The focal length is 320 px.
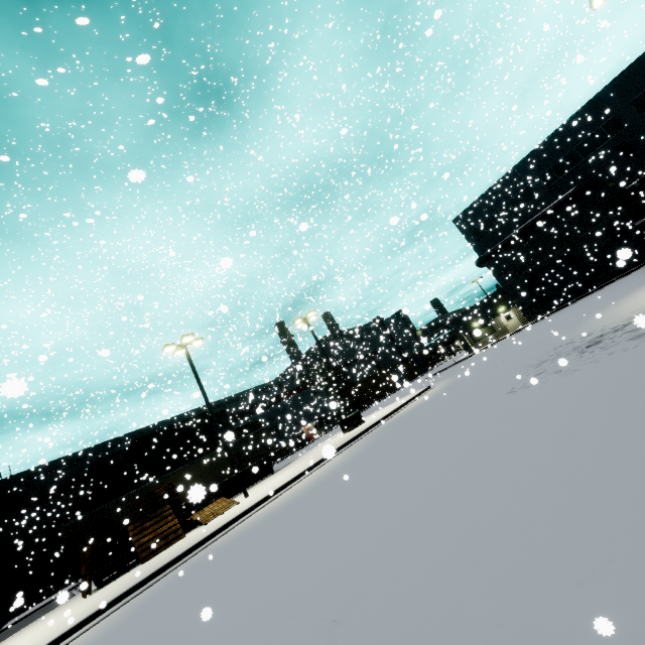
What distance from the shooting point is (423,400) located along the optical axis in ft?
64.6

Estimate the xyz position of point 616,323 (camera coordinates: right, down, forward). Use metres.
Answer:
(9.57, 0.02, 10.51)

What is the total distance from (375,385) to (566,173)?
4525cm

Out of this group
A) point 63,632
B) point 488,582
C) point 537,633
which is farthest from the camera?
point 63,632

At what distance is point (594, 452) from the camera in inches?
147

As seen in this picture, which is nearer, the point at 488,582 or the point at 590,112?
the point at 488,582

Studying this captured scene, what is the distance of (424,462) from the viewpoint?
7.00m

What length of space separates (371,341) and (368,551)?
68669 mm

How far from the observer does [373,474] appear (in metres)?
8.52

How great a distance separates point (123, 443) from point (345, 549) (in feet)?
129

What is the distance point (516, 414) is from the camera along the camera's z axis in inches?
266

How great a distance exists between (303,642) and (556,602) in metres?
2.43

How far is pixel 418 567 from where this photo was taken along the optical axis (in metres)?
3.41

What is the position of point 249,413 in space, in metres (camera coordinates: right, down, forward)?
(-10.51, 13.12, 46.38)

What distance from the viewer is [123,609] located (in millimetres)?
9109

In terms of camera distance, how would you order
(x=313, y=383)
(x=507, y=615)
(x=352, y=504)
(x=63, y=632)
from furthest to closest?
1. (x=313, y=383)
2. (x=63, y=632)
3. (x=352, y=504)
4. (x=507, y=615)

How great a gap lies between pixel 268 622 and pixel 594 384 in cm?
655

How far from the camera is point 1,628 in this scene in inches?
890

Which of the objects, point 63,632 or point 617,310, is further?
point 617,310

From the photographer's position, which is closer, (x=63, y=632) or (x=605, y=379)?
(x=605, y=379)

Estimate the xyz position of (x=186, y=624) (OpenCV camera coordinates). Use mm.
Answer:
(-2264, 5042, 5387)

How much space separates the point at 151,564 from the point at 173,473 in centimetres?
1215

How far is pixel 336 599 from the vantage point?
144 inches
